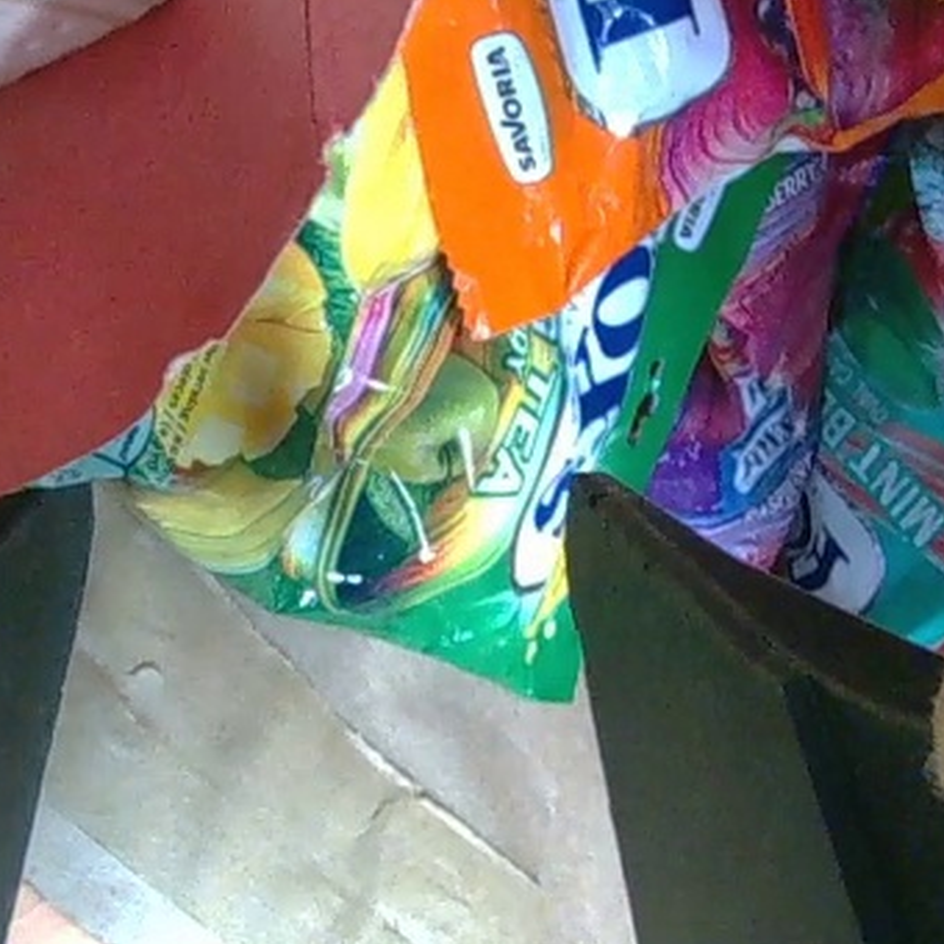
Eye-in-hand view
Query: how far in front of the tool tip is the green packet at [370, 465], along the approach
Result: Around 9 mm to go.
